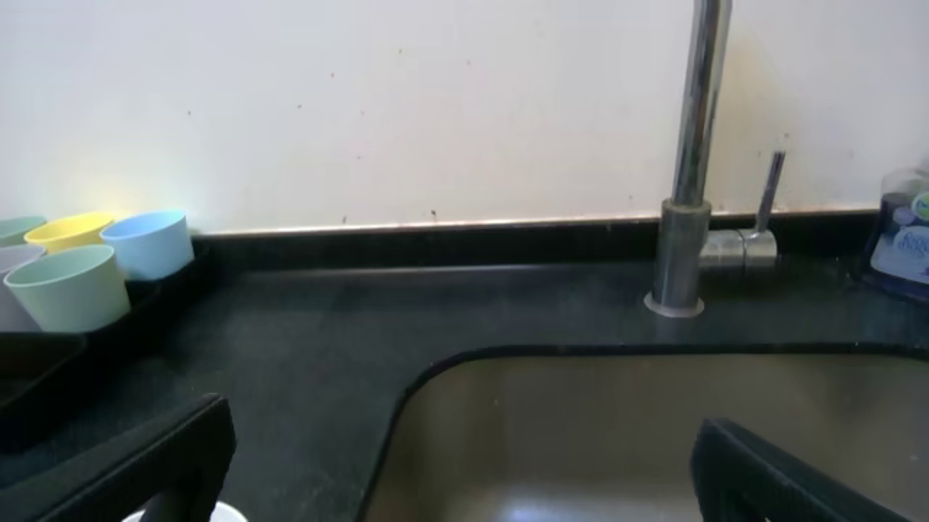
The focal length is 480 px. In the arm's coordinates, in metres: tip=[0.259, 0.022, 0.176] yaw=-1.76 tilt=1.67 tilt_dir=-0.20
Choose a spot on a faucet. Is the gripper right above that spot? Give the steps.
Faucet: pixel (703, 145)
Spot straight below the gripper: below the picture
Error right in the picture ~ 0.164 m
Error up in the picture ~ 0.317 m
Picture right, in the arm's axes = (cos(yaw), sin(yaw)) = (cos(-1.76), sin(-1.76)) = (-0.188, -0.982)
Picture up, in the arm's axes = (-sin(yaw), cos(yaw)) = (0.982, -0.188)
Move = error right * picture right + error up * picture up = 0.164 * (-0.188, -0.982) + 0.317 * (0.982, -0.188) = (0.280, -0.221) m
Target = tip + move = (0.259, 0.022) + (0.280, -0.221) = (0.539, -0.199) m
Length of the move = sqrt(0.280**2 + (-0.221)**2) = 0.357 m
Lined up (within 0.02 m)? 0.357 >= 0.02, so no
